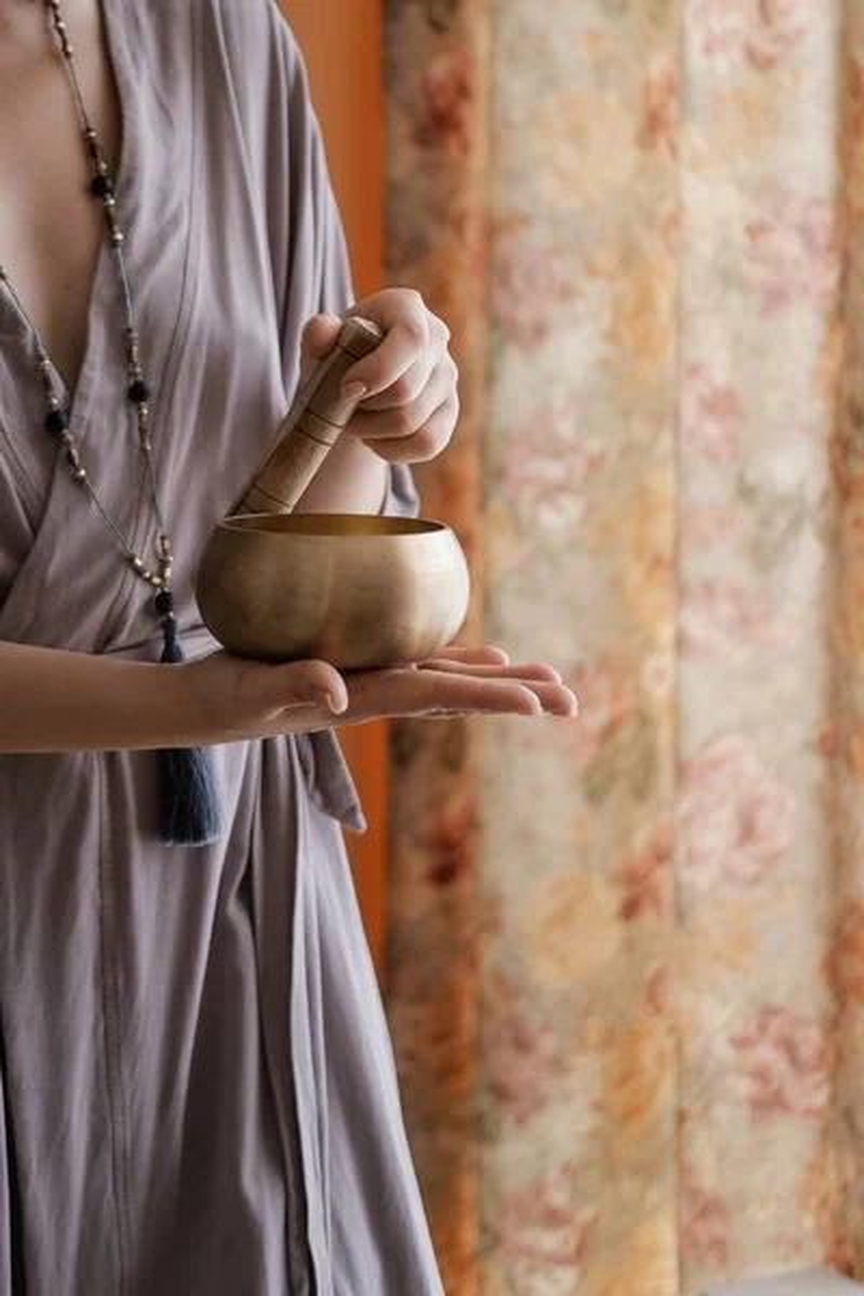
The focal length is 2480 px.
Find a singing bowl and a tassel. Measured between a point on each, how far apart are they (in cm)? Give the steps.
Singing bowl: at (333, 588), depth: about 106.4 cm
Tassel: at (186, 776), depth: about 121.3 cm
Gap across the image: about 11.7 cm
Depth gap = 121.3 - 106.4 = 14.9 cm
Distance = sqrt(gap across the image^2 + depth gap^2) = sqrt(11.7^2 + 14.9^2) = 18.9 cm
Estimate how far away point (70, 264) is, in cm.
123.3
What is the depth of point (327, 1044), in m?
1.31
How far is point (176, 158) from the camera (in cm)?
127.6
